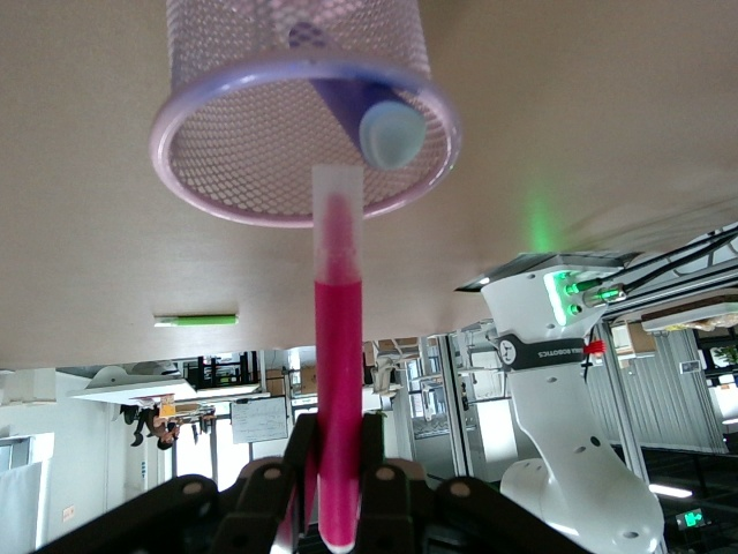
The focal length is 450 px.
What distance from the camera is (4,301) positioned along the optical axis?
0.54m

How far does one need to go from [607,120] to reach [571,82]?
0.06 m

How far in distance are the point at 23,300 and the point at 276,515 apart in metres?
0.60

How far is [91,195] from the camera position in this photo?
1.055 ft

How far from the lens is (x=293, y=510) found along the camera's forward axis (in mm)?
119

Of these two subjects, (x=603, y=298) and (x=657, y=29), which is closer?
(x=657, y=29)

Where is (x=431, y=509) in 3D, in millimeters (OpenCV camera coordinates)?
(15, 57, 110)

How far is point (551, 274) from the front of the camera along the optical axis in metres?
0.65

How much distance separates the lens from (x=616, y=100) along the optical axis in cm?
28.6

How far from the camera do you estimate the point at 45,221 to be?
1.149 feet

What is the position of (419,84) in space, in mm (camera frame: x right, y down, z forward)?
(11, -46, 106)

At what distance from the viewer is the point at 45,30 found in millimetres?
187

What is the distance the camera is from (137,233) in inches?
15.56

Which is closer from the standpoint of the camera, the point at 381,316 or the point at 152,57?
the point at 152,57

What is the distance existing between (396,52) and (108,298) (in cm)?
57.9

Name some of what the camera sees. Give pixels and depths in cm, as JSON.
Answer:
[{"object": "dark purple pen", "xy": [385, 128], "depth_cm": 10.9}]

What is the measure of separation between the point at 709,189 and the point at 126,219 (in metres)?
0.56

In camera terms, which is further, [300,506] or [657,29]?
[657,29]
